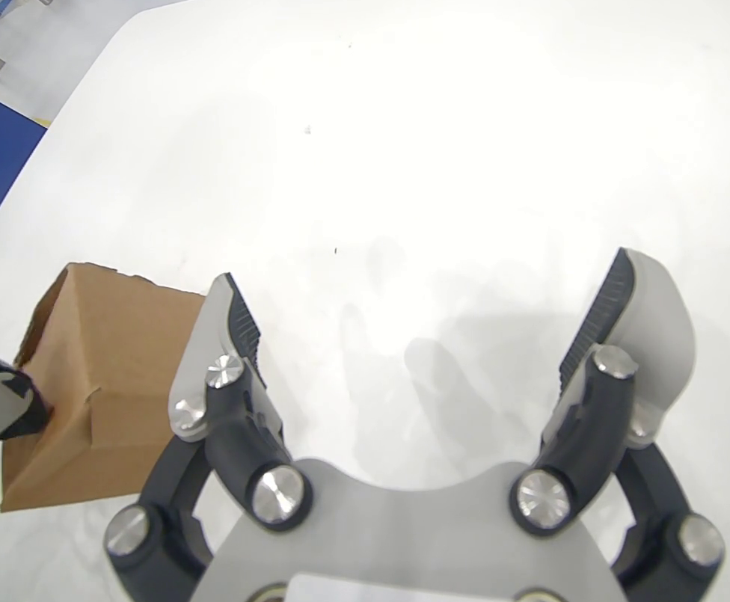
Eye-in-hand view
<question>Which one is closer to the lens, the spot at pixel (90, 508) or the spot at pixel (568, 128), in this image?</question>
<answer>The spot at pixel (568, 128) is closest.</answer>
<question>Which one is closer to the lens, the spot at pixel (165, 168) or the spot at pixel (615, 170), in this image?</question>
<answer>The spot at pixel (615, 170) is closest.</answer>
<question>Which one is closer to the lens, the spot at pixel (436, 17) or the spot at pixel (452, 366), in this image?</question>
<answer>The spot at pixel (452, 366) is closest.</answer>
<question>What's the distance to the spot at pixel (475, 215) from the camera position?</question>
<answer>It's roughly 7.0 inches from the lens.</answer>
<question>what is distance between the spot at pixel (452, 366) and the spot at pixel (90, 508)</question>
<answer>It comes to 10.4 inches.</answer>
